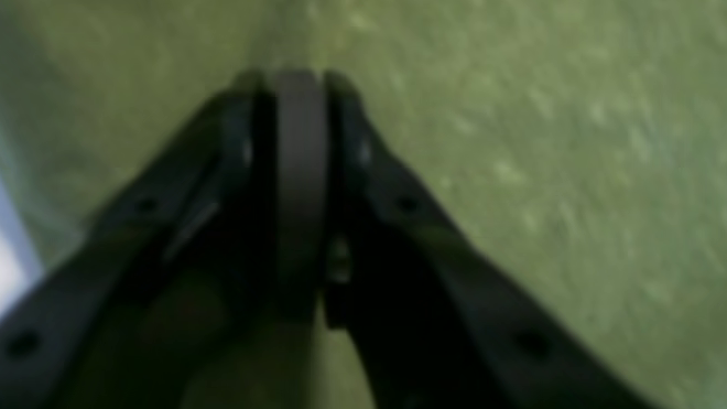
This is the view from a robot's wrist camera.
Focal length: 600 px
the depth at the point at column 499, row 350? Report lengths in centimeters.

6.6 centimetres

In the actual world, the point at column 369, row 187 is how far from the point at column 499, row 350? Report lengths in centimeters.

3.3 centimetres

I want the one farther from the camera, the point at column 433, row 110 or the point at column 583, row 390.

the point at column 433, row 110

what is distance between the point at column 481, row 124 and the point at column 46, row 353
Report lengths in centimeters.

11.3 centimetres

From where this photo was taken, how far away is the point at column 369, row 187? Report lengths in centimeters.

9.2 centimetres

Where along the depth axis is the point at column 46, row 353, counting from the camera? Report lengths in centimeters.

5.9 centimetres

The point at column 481, row 124 — depth? Report lengths in centimeters.

14.8 centimetres

Any idea how far the point at column 433, row 110 is from the point at column 583, row 390? Report lengths in centimeters.

8.9 centimetres

